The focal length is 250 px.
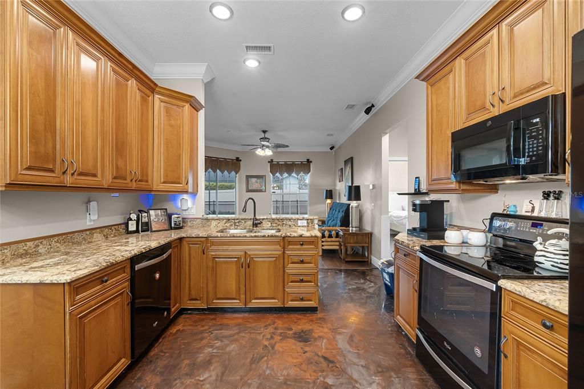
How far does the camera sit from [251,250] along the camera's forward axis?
110 inches

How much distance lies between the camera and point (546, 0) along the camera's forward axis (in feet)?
4.47

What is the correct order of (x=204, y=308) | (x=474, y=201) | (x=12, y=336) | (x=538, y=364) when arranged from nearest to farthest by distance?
(x=538, y=364)
(x=12, y=336)
(x=474, y=201)
(x=204, y=308)

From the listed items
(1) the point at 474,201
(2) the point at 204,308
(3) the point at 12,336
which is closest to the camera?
(3) the point at 12,336

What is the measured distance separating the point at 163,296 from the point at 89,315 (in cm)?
91

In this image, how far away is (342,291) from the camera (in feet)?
11.2

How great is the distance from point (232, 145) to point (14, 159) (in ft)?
21.3

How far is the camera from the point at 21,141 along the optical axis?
1.38 metres

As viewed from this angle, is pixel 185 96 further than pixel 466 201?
Yes

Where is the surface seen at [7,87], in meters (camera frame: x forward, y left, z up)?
(1.33, 1.51, 0.57)

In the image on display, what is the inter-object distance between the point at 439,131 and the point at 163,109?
2846mm

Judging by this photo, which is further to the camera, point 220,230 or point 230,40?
point 220,230

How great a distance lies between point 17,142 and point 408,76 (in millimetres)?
3653

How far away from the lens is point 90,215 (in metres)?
2.27

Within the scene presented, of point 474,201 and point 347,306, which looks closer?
point 474,201

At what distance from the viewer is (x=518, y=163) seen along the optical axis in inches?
57.3

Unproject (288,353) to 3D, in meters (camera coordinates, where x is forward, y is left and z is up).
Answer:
(2.11, 0.03, -1.34)

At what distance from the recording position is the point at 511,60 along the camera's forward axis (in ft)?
5.12

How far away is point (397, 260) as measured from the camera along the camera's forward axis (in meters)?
2.40

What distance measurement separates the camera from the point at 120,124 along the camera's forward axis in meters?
2.21

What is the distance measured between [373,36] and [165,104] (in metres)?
2.34

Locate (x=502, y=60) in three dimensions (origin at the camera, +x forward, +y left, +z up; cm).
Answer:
(162, -136, 87)

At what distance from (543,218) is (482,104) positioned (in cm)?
85
